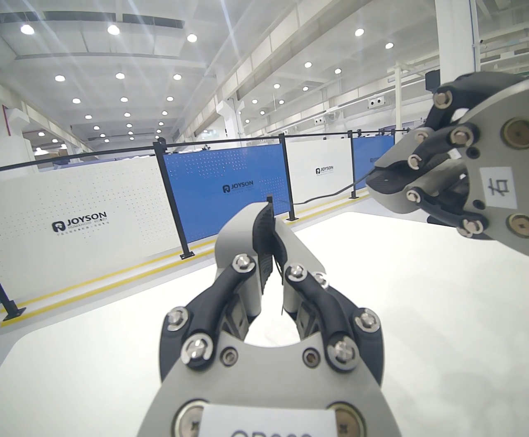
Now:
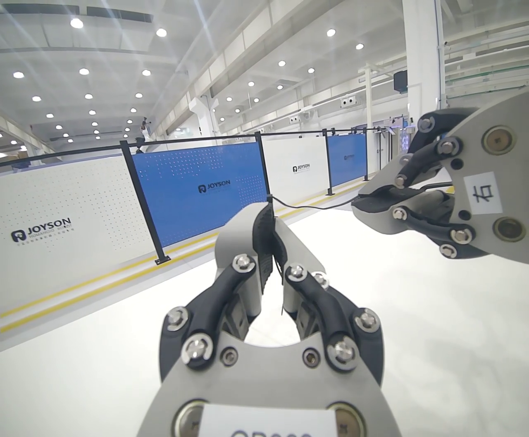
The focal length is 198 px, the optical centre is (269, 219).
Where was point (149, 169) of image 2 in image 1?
[178, 169]
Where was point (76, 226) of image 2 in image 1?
[111, 220]
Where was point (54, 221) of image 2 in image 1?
[92, 214]
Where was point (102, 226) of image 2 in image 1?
[134, 220]
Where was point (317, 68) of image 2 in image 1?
[344, 69]
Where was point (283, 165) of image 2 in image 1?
[306, 167]
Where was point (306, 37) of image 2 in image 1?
[333, 38]
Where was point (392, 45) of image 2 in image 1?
[424, 43]
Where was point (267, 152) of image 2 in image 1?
[290, 154]
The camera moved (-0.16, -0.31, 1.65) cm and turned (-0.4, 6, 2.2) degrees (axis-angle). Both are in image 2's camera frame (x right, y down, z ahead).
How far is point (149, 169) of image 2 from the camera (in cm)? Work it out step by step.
Match in image 1: (178, 169)
Lens distortion: small
Without the rotation = (178, 169) rotated by (0.4, -6, -2.2) degrees = (149, 169)
Parallax in x = 149 - 149 = 0 px, too small to triangulate
Depth by eye ~ 171.9 cm
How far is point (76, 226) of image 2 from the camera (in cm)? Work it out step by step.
Match in image 1: (111, 220)
Lens distortion: too large to triangulate
Depth by eye ~ 134.5 cm
